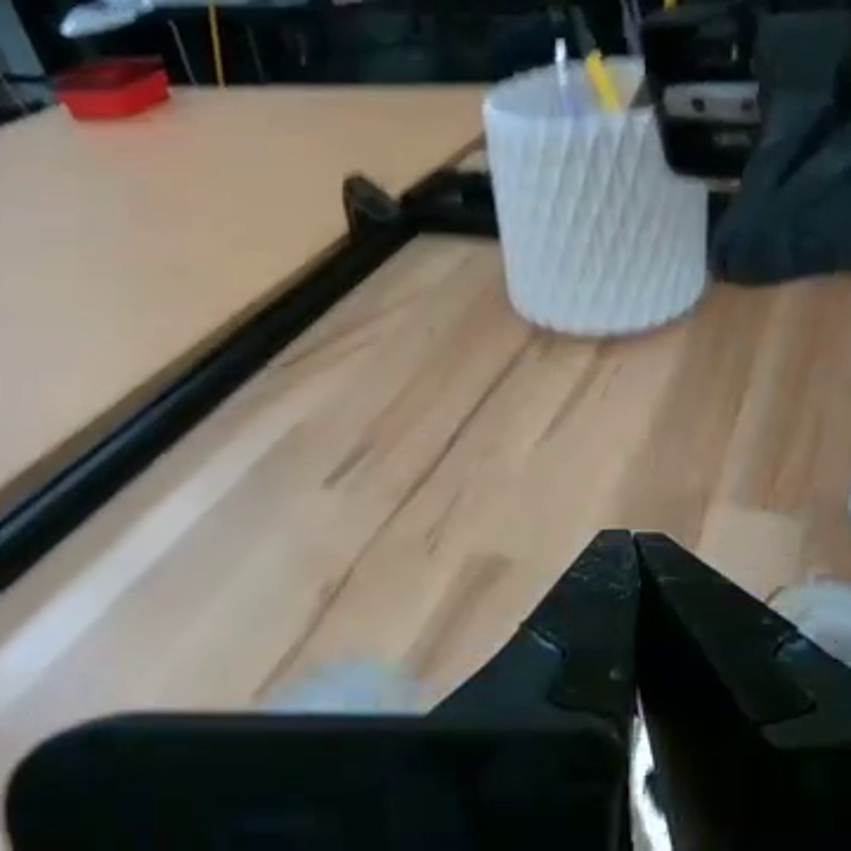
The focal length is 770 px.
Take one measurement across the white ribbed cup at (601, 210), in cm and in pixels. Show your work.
Real span ≈ 15.5 cm
Edges: (579, 65), (620, 331)
Span in the image = √((620 − 579)² + (331 − 65)²) = 269 px
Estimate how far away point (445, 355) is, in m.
0.44
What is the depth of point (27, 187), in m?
0.80
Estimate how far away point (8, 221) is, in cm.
71.7
